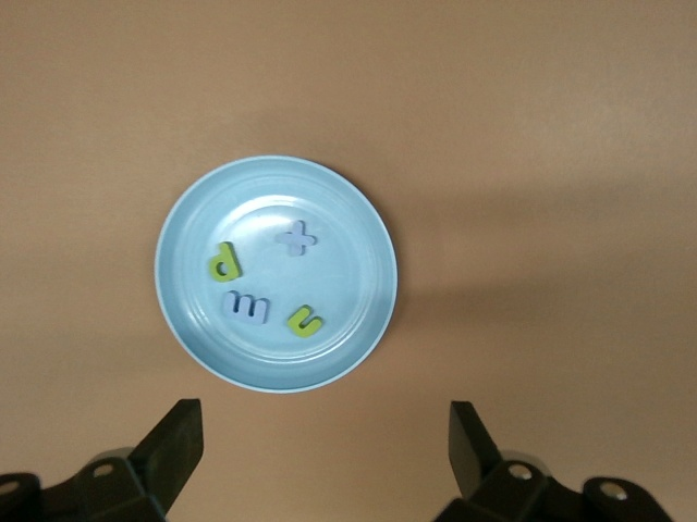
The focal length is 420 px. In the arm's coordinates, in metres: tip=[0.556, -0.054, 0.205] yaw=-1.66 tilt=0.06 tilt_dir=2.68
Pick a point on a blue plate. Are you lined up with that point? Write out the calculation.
Blue plate: at (277, 263)
Spot straight below the gripper: (345, 303)
Error right in the image ≈ -0.058 m
Error up in the image ≈ 0.035 m
Image right, in the arm's axes = (cos(yaw), sin(yaw)) = (cos(-1.66), sin(-1.66)) = (-0.089, -0.996)
Image up, in the arm's axes = (-sin(yaw), cos(yaw)) = (0.996, -0.089)
Move = error right × image right + error up × image up = -0.058 × (-0.089, -0.996) + 0.035 × (0.996, -0.089) = (0.040, 0.055) m
New position = tip + move = (0.556, -0.054) + (0.040, 0.055) = (0.596, 0.001) m
Length of the move = √(0.040² + 0.055²) = 0.068 m
Lined up (within 0.02 m)? 0.068 ≥ 0.02, so no
